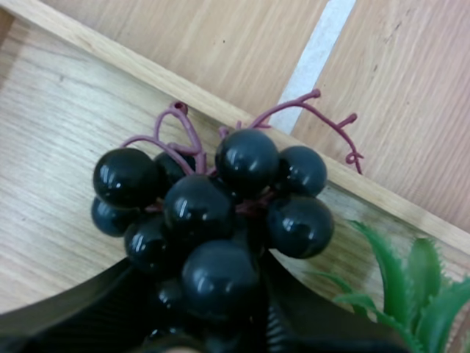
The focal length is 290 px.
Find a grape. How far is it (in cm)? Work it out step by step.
Pixel: (212, 212)
Opposite edges: (165, 218), (232, 199)
Size in pixels = sqrt((232 - 165)^2 + (218 - 199)^2) = 70 px
True size ≈ 1.9 cm
Depth = focal length * true size / size in pixels = 290 * 1.9 / 70 = 7.9 cm
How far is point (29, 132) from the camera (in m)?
0.122
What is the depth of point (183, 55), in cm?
13.2
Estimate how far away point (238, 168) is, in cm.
8.1
